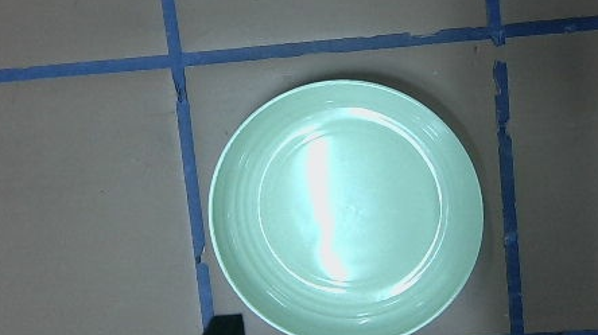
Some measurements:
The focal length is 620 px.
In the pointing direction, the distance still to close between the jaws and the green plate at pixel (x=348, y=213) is 31.5 cm.
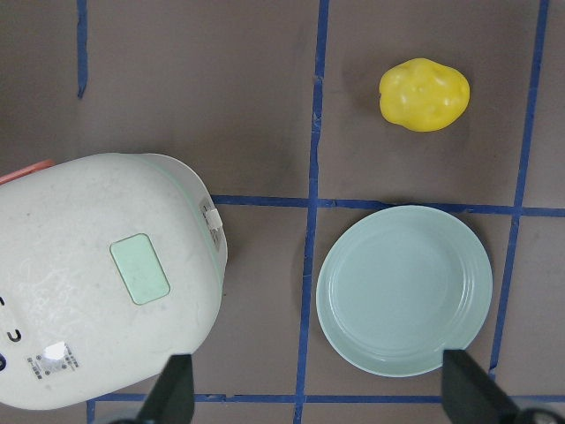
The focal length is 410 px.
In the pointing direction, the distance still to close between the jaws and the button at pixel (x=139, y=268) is 10.9 cm.
